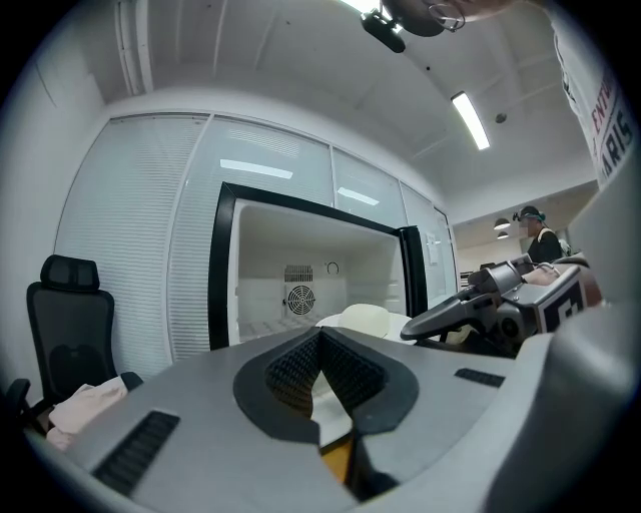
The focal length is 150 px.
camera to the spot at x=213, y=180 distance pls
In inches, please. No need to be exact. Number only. 29
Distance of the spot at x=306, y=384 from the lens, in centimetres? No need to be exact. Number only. 8
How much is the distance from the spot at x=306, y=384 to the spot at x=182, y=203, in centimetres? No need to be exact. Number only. 100
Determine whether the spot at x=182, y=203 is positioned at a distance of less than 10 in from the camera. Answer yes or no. no
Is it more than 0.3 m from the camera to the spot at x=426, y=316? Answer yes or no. no
